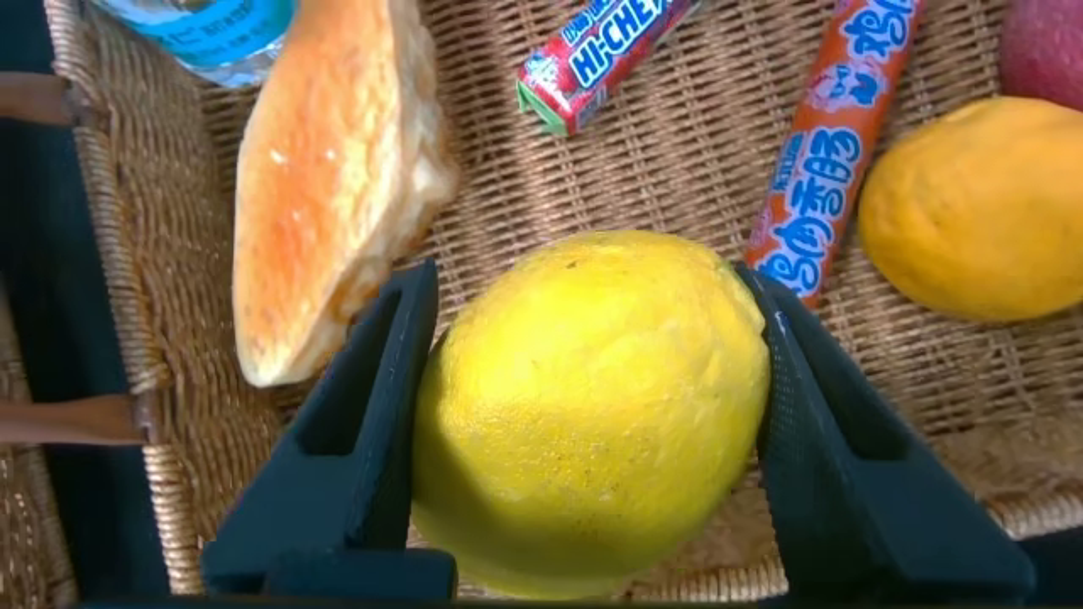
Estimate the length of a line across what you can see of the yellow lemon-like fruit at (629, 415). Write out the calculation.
Real span ≈ 6.4 cm
Edges: (417, 415), (760, 415)
Span in pixels = 760 − 417 = 343 px
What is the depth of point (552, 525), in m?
0.094
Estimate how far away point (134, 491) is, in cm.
24.4
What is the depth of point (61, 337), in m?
0.245
